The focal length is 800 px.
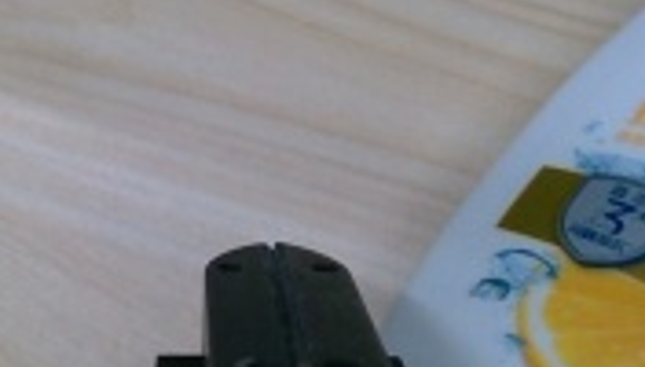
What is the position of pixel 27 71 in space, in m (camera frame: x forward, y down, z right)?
(0.160, -0.023, -0.061)

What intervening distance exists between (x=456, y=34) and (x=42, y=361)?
0.102 meters

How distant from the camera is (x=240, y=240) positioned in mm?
144

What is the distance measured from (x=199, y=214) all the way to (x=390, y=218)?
0.113 ft

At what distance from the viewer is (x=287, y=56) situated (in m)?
0.164

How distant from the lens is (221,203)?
14.7cm

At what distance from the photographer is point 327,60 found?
16.4cm

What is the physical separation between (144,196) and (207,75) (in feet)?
0.097

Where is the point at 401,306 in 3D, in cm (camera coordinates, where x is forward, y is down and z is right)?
(13.4, 2.0, 1.2)

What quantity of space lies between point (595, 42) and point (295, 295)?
10.4cm

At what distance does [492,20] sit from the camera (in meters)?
0.170

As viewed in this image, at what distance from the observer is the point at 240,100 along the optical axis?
158mm

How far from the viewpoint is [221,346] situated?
0.257 ft

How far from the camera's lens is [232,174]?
150mm

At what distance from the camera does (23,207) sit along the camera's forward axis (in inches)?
5.69

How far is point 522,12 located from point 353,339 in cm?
10.8

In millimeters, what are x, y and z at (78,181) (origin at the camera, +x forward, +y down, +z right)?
(148, 0, -47)

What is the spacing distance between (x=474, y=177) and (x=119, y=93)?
70 millimetres
